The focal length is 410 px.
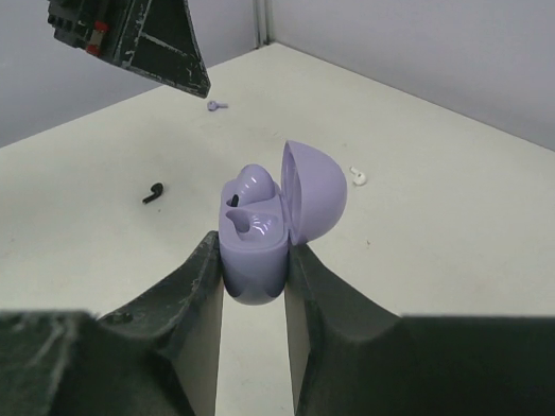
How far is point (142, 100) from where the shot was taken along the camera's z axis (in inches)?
26.66

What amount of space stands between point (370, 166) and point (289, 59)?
352 millimetres

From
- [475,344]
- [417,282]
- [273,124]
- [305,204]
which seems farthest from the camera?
[273,124]

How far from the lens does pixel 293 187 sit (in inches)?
4.89

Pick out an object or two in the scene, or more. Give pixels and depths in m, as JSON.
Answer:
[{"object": "open purple charging case", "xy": [256, 238], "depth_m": 0.120}]

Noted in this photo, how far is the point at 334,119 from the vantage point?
0.605 meters

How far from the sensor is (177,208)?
0.476 metres

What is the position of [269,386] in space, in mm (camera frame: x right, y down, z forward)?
(-7, 137, 321)

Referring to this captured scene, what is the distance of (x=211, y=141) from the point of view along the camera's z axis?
1.887ft

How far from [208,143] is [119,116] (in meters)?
0.179

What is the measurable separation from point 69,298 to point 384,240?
1.035ft

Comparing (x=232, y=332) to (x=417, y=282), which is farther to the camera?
(x=417, y=282)

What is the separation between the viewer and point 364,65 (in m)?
0.727

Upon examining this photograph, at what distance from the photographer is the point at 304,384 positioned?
0.090 m

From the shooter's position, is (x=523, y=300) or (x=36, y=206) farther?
(x=36, y=206)

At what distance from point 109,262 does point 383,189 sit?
0.313 m

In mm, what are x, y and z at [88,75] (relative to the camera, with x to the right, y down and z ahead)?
(-334, -233, 704)

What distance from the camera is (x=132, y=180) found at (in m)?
0.516
